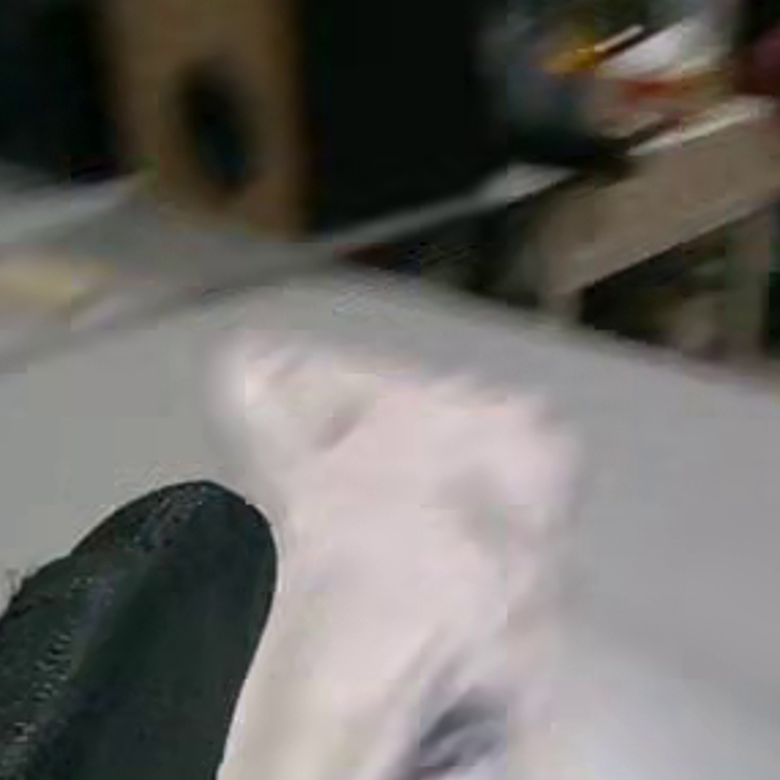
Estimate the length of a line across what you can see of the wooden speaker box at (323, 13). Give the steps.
Actual span ≈ 30.6 cm
Opposite edges: (110, 26), (477, 4)
Span in pixels = √((477 − 110)² + (26 − 4)²) = 368 px
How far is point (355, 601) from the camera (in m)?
0.415
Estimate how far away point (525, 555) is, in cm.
46.9
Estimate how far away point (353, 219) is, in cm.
90.1
